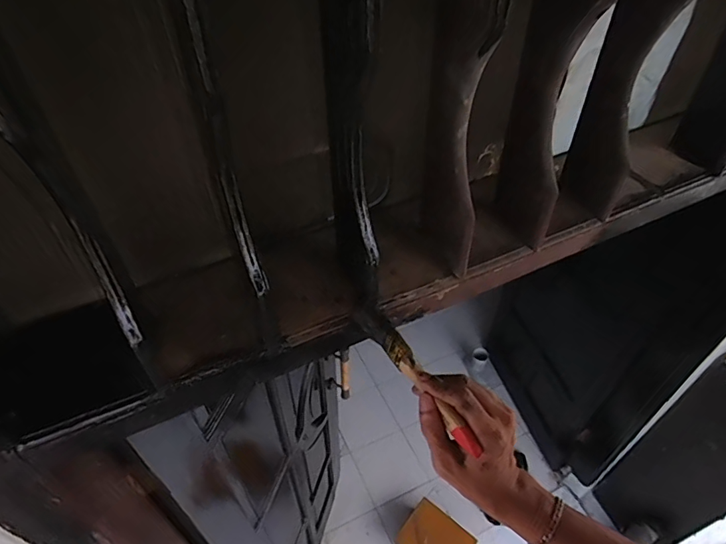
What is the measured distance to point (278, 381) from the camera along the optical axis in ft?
4.36

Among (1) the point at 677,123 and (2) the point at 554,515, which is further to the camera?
(1) the point at 677,123

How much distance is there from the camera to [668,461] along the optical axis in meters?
1.65

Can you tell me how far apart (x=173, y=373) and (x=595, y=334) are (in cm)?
192.3

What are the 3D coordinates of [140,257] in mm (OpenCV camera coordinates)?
(-219, -14, 466)

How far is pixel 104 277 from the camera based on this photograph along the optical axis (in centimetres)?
33.5

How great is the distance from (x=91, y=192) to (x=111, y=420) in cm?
19.3

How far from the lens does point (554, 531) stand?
391mm

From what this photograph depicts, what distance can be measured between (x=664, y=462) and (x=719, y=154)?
1475 millimetres

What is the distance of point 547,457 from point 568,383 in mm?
384

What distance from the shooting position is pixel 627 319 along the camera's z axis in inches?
72.68

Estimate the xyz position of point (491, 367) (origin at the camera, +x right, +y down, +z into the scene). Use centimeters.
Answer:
(70.0, 52.4, 258.6)

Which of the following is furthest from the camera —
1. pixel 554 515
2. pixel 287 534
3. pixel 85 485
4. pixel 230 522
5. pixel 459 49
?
pixel 287 534

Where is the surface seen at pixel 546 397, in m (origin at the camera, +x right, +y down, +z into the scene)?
(0.848, 0.580, 2.183)

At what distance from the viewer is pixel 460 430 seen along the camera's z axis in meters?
0.39

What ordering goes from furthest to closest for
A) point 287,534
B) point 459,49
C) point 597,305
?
point 597,305
point 287,534
point 459,49

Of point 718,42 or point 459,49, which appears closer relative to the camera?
point 459,49

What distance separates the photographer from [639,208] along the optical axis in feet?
1.86

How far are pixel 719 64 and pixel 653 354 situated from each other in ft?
5.10

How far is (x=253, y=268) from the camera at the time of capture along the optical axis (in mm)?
374

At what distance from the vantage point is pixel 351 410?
2.43m

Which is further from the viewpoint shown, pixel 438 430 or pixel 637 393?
pixel 637 393

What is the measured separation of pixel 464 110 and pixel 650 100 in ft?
1.42
